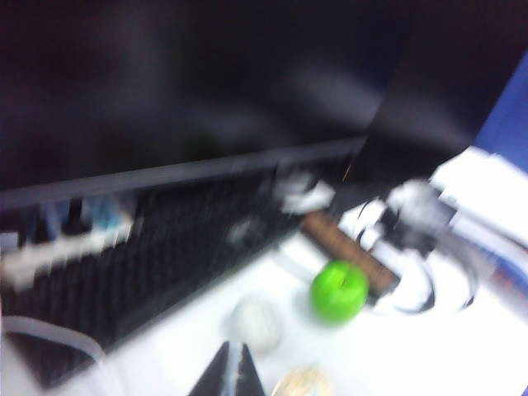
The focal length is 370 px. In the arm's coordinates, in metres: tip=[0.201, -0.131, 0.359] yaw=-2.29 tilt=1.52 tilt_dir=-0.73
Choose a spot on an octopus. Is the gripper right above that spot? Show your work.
Octopus: pixel (256, 322)
Where the gripper would land: below the image
Error right in the image ≈ 0.045 m
Error up in the image ≈ 0.258 m
Image right, in the arm's axes = (cos(yaw), sin(yaw)) = (cos(-2.29), sin(-2.29)) = (-0.659, -0.752)
Image up, in the arm's axes = (-sin(yaw), cos(yaw)) = (0.752, -0.659)
Move = error right × image right + error up × image up = 0.045 × (-0.659, -0.752) + 0.258 × (0.752, -0.659) = (0.164, -0.204) m
New position = tip + move = (0.201, -0.131) + (0.164, -0.204) = (0.365, -0.335) m
Distance to move = √(0.164² + (-0.204)²) = 0.262 m
Lined up (within 0.02 m)? 0.262 ≥ 0.02, so no
